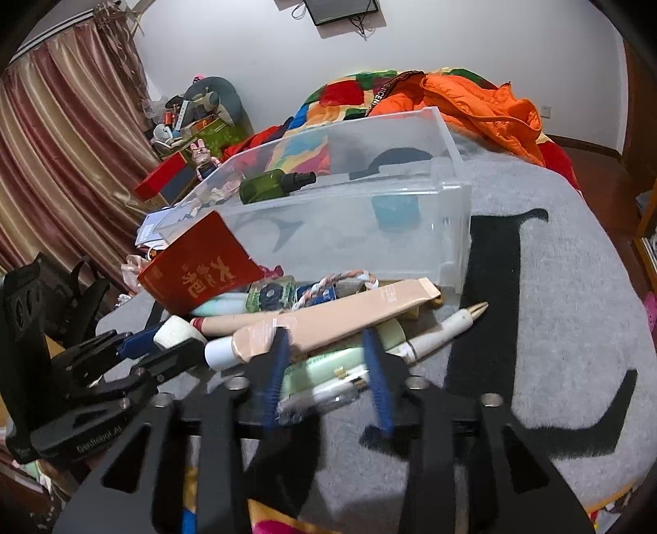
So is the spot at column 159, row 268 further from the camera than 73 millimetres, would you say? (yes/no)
yes
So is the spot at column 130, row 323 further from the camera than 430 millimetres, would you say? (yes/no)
no
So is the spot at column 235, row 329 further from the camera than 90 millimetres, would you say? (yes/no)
yes
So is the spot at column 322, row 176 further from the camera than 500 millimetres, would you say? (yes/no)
no
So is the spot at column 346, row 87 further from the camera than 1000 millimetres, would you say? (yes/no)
no
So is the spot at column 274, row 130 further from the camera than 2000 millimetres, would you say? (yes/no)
no
